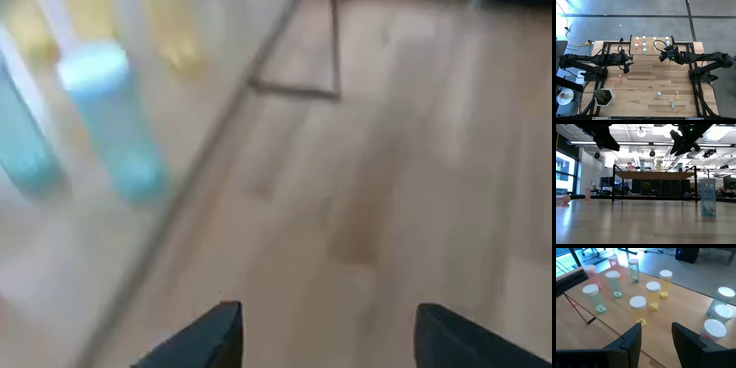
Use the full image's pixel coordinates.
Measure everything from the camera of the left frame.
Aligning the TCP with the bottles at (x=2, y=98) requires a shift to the left.
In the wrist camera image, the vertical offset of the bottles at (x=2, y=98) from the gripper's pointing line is 33 millimetres up.
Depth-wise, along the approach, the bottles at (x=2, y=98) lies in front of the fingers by 127 millimetres.
